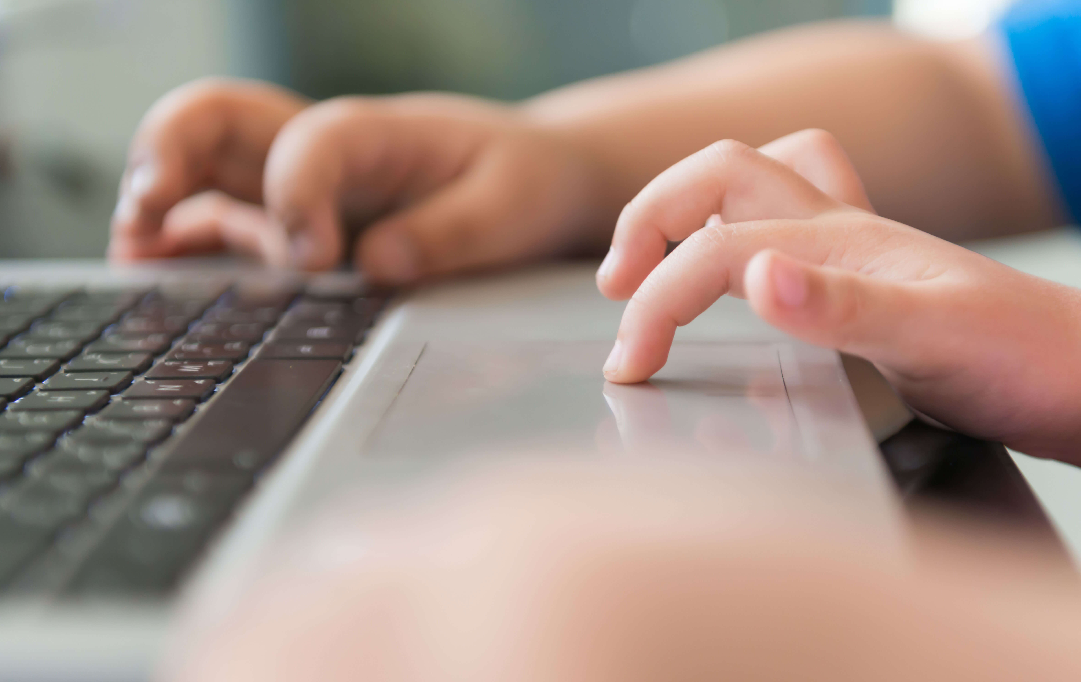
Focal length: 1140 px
How far into the scene is the trackpad seen at x=590, y=406, counting from the camera? I need it in cm. A rough figure will do. Don't use digits.
Answer:
fourteen centimetres
